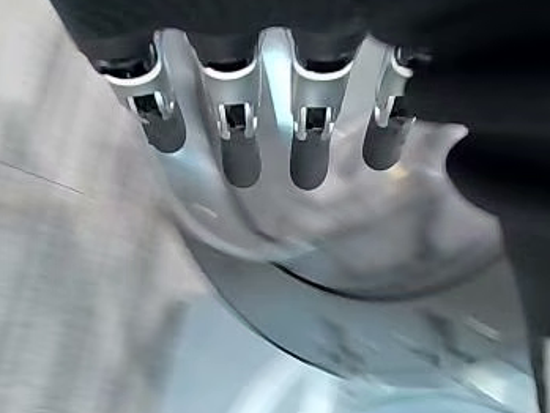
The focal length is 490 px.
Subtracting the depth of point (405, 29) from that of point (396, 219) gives twenty-six centimetres.
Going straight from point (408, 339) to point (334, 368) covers eight centimetres.
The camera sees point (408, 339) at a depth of thirty-three centimetres.
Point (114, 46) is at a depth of ten centimetres.
